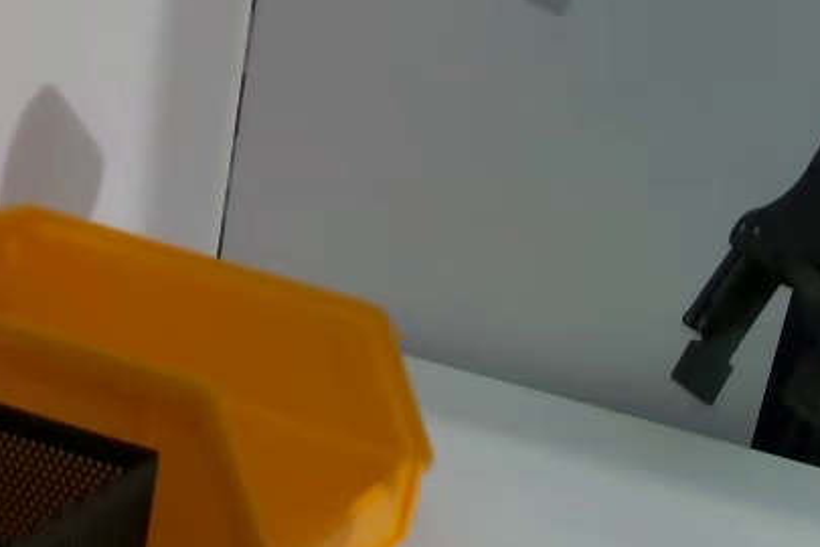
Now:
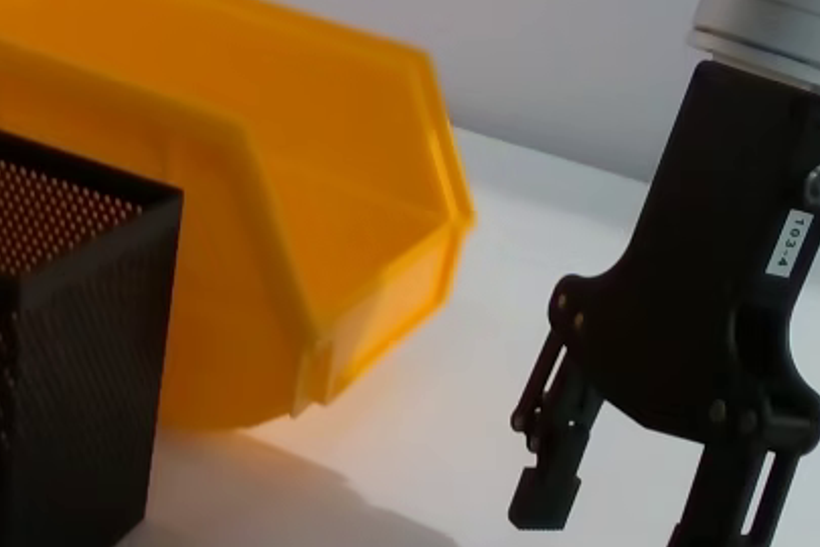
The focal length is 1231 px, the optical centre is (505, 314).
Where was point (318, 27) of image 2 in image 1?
[286, 289]
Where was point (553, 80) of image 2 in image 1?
[511, 315]
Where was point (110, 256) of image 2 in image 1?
[90, 518]
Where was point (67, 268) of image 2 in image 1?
[52, 533]
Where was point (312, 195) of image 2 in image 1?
[280, 440]
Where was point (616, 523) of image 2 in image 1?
out of view
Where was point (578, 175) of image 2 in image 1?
[536, 404]
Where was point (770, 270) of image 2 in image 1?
moved
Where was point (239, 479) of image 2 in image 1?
out of view
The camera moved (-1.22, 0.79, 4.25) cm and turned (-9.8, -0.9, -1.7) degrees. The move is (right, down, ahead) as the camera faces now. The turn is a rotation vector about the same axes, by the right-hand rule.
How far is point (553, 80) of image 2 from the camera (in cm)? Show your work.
Match in image 1: (511, 315)
Lens distortion: small
Without the rotation = (511, 315) rotated by (9.8, 0.9, 1.7) degrees = (534, 103)
Shift in y = 103 - 80 = 23 px
Pixels from centre = 103 - 314 = -211 px
Depth = (focal length × move down - pixels from centre × move ahead) / shift = (1231 × 0.79 - (-211) × 4.25) / 23 = (972.49 - (-896.75)) / 23 = 1869.24 / 23 = 81.3 cm
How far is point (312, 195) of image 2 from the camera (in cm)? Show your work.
Match in image 1: (280, 440)
Lens distortion: small
Without the rotation = (280, 440) rotated by (9.8, 0.9, 1.7) degrees = (300, 222)
Shift in y = 222 - 195 = 27 px
Pixels from centre = 222 - 314 = -92 px
Depth = (focal length × move down - pixels from centre × move ahead) / shift = (1231 × 0.79 - (-92) × 4.25) / 27 = (972.49 - (-391)) / 27 = 1363.49 / 27 = 50.5 cm
